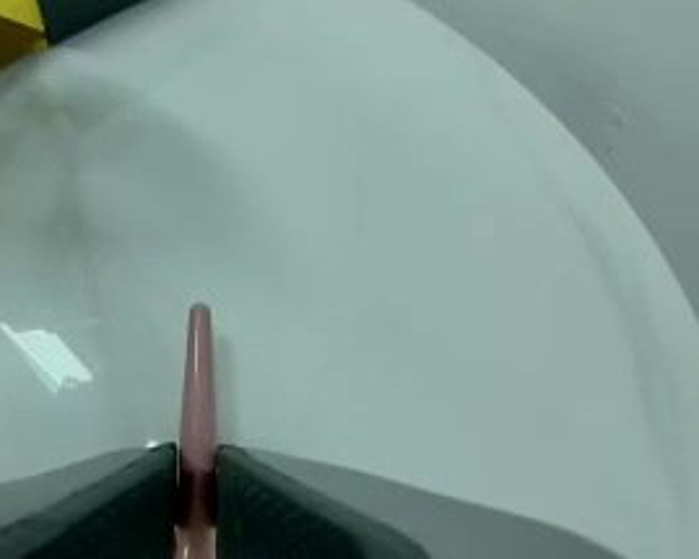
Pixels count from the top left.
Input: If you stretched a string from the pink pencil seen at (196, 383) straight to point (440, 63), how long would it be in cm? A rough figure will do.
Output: 27 cm
